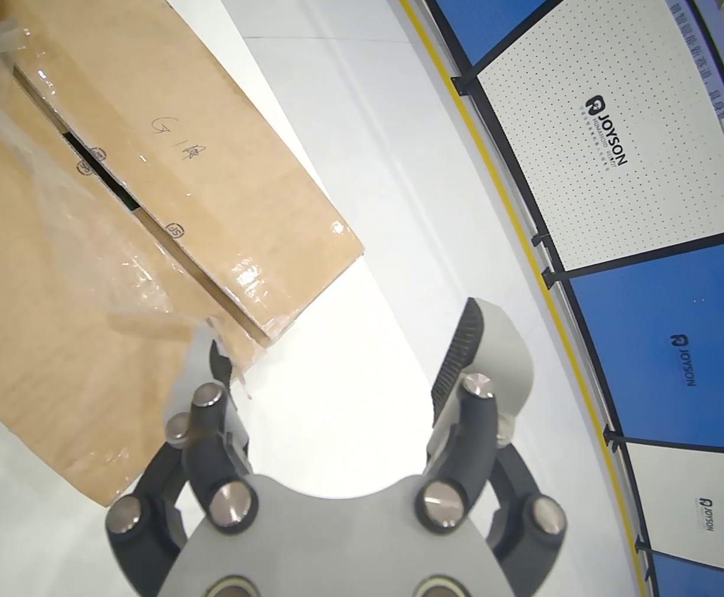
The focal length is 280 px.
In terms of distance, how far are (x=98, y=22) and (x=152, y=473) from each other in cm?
27.7

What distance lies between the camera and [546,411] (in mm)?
1764

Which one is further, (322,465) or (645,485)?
(645,485)

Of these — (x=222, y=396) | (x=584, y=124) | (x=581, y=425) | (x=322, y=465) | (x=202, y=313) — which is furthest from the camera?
(x=581, y=425)

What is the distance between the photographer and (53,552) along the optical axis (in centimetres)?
21.3

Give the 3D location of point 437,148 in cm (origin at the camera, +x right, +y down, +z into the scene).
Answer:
(38.7, -76.8, 149.9)

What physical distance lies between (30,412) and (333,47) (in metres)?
1.614

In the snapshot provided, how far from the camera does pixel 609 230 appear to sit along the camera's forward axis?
165.5 centimetres

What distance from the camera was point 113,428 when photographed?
5.51 inches

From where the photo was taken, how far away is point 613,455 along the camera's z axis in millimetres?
2181

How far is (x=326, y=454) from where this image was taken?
0.361m

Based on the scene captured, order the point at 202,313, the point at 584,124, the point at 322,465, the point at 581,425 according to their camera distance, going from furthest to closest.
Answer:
the point at 581,425 → the point at 584,124 → the point at 322,465 → the point at 202,313

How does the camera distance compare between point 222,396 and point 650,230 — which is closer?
point 222,396

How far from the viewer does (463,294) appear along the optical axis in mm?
1414

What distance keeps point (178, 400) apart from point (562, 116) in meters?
2.083

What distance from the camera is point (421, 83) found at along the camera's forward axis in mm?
1516

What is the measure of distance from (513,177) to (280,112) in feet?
6.045

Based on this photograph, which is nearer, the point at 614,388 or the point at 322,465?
the point at 322,465

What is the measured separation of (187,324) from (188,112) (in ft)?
0.477

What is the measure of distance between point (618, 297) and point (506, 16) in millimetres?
1781

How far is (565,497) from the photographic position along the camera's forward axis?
5.755 ft

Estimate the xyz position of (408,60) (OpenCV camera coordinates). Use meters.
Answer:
(0.242, -1.261, 1.489)

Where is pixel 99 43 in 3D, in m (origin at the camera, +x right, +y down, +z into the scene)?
(-0.172, -0.168, 0.162)
